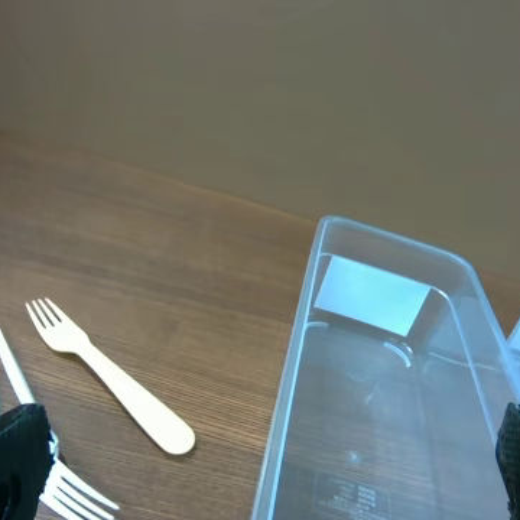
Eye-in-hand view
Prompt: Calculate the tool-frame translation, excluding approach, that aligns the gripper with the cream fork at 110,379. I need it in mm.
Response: left by 109, down by 134

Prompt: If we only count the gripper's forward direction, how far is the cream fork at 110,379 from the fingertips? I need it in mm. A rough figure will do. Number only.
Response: 172

